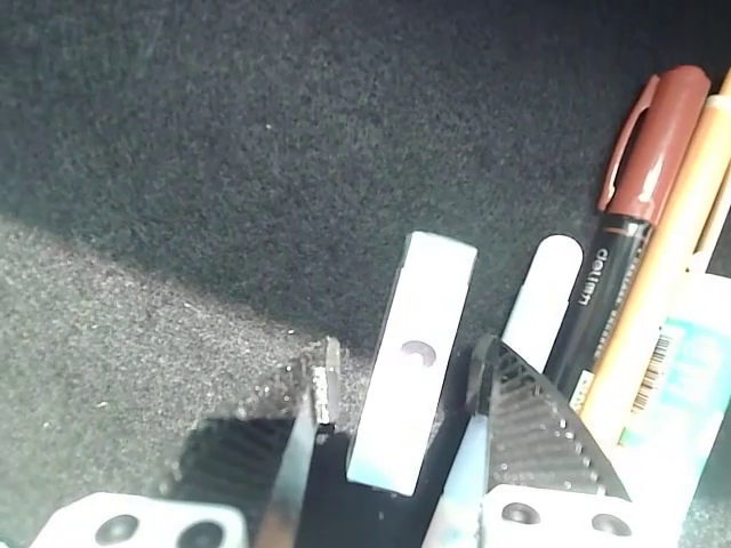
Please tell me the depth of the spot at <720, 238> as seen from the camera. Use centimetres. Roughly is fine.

~14 centimetres.

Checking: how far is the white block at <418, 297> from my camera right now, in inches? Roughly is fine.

~5 inches.

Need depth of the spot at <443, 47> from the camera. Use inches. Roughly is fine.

~6 inches.

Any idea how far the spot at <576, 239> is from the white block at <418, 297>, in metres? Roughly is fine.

~0.05 metres.

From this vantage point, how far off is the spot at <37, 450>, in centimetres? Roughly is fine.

~14 centimetres.

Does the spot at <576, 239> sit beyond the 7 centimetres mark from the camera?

Yes.

